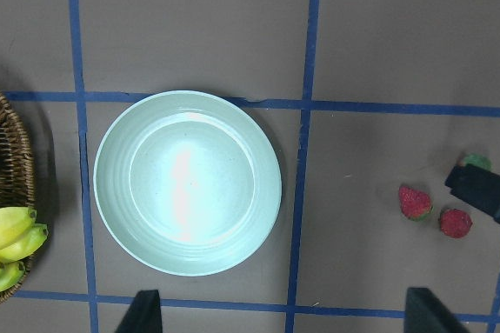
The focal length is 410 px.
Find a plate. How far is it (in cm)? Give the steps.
Pixel: (187, 176)
Opposite edges: (94, 183), (280, 183)
Apparent span = 280 − 94 = 186 px
True span ≈ 19.2 cm
Depth = focal length × true span ÷ apparent span = 410 × 19.2 ÷ 186 = 42.3 cm
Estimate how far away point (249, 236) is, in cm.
44.0
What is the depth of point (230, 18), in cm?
40.1
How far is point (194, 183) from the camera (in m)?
0.44
